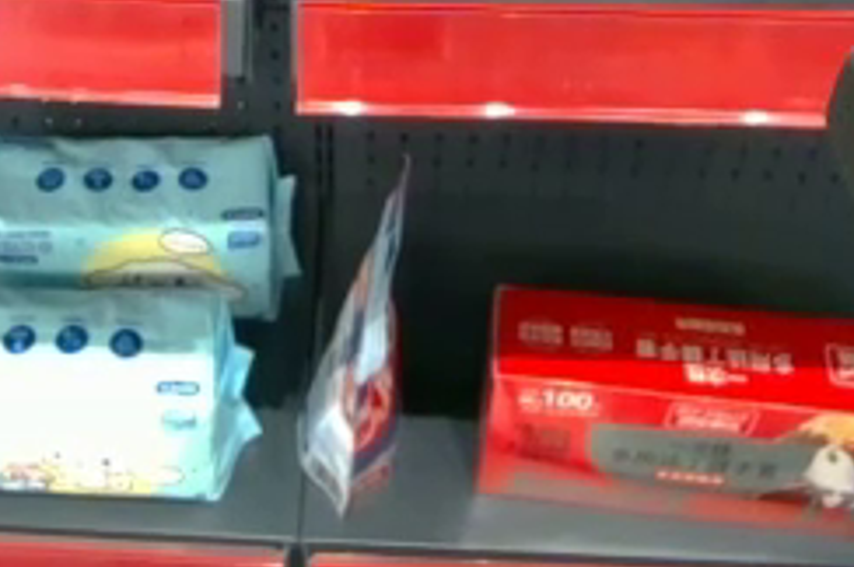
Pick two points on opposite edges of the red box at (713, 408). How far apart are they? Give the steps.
Actual span ≈ 11.8 cm
Opposite edges: (706, 505), (722, 310)
Span in the image = √((722 - 706)² + (505 - 310)²) = 196 px
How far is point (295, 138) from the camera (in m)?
0.759
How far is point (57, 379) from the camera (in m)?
0.649
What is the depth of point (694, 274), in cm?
79.3
